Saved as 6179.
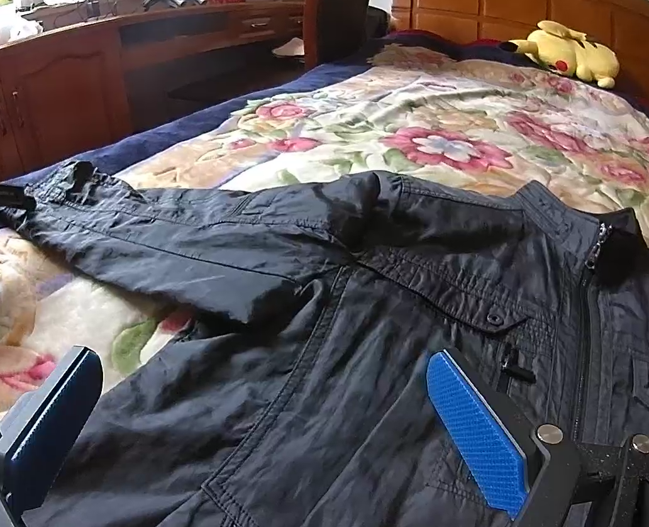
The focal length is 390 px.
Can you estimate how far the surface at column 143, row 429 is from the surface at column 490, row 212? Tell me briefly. Roughly 34.5 cm.
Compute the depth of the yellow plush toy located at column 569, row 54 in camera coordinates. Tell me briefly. Depth: 104.4 cm.
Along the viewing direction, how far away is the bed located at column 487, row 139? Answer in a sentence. I'd estimate 60.3 cm.
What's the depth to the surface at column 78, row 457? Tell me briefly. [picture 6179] Close to 15.0 cm.
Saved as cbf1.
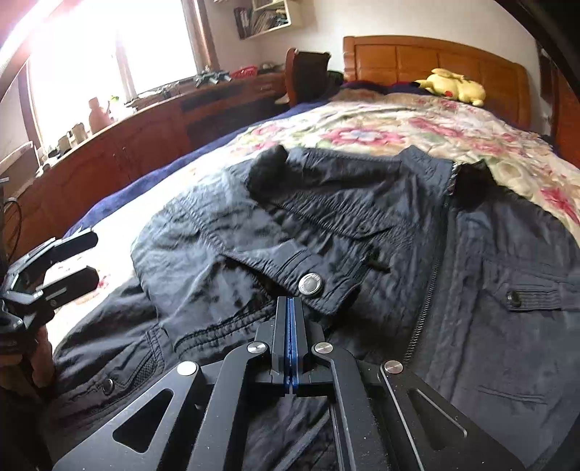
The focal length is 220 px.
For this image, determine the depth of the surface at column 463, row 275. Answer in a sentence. It's roughly 14.5 cm from the lens.
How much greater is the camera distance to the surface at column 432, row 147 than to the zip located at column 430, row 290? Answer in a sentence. The surface at column 432, row 147 is 23.5 cm farther back.
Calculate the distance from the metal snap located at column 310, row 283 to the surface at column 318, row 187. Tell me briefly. Approximately 17.1 cm.
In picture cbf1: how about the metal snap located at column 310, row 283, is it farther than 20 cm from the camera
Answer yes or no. no
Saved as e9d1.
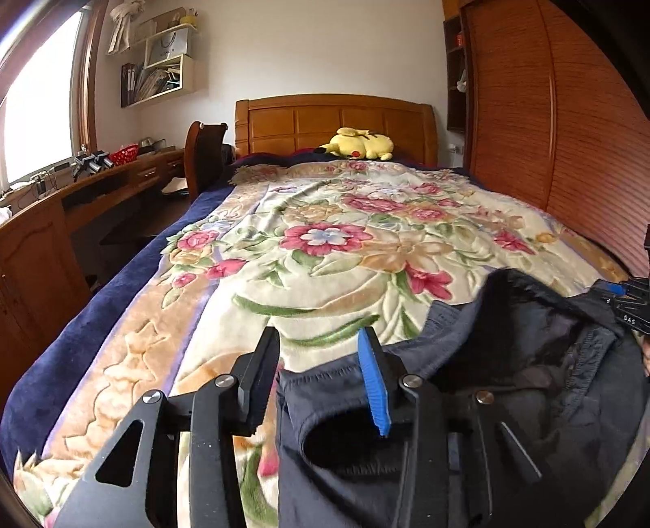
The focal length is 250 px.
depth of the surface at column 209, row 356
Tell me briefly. Around 27.1 cm.
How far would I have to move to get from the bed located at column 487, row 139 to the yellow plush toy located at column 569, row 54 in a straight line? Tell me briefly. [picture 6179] Roughly 92.9 cm in a straight line.
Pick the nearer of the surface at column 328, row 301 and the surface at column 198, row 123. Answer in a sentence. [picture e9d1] It looks like the surface at column 328, row 301 is nearer.
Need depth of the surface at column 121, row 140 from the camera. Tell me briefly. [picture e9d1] Depth: 116.4 cm.
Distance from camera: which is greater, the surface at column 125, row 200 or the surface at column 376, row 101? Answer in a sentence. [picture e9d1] The surface at column 376, row 101 is further.
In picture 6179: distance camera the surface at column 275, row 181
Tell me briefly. Maybe 44.0 cm.
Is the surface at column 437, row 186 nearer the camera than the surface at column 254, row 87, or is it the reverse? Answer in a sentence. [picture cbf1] The surface at column 437, row 186 is closer to the camera.
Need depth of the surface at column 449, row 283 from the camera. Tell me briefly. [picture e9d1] Somewhere near 39.5 cm.
